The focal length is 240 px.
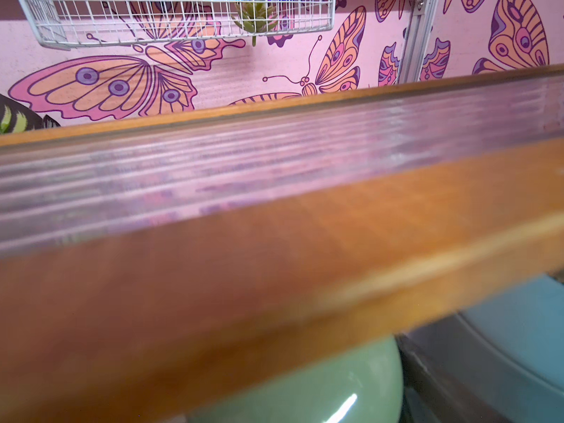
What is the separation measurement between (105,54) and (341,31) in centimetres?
42.7

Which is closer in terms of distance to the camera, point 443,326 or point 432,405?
point 432,405

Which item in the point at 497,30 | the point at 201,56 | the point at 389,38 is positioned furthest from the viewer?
the point at 389,38

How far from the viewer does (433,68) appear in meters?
0.590

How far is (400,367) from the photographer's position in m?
0.081

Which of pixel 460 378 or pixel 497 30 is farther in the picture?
pixel 497 30

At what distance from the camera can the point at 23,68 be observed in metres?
0.260

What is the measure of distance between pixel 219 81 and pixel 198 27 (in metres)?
0.074

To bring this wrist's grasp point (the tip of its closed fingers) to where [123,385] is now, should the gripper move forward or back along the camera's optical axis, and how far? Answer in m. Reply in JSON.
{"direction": "back", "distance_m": 0.066}

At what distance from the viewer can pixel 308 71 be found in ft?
1.575

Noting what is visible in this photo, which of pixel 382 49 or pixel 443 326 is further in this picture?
pixel 382 49

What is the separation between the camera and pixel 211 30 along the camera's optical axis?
35.5cm

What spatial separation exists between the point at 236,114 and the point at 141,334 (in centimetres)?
7.7

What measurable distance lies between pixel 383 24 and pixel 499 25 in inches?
8.21

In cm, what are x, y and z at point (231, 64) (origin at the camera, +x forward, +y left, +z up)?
(39.4, 8.8, 23.4)

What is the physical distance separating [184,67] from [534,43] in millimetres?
618

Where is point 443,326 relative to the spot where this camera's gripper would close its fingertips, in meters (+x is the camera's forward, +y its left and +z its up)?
(0.007, -0.072, 0.004)

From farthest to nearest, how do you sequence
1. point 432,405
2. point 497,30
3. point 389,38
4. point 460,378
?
point 389,38
point 497,30
point 460,378
point 432,405

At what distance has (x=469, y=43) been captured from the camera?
52.3 cm

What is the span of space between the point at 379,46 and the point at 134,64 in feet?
1.698

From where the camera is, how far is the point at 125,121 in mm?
81

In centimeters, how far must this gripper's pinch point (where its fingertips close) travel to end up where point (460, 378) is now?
7.9

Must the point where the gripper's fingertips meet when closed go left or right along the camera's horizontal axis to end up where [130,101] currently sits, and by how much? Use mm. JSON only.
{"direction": "left", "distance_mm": 218}

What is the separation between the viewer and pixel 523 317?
8.6 centimetres

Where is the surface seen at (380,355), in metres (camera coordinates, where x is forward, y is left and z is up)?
(0.077, -0.030, -0.042)

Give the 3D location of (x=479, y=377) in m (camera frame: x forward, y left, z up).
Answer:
(0.094, -0.073, -0.058)

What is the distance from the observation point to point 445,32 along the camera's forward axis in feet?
1.806
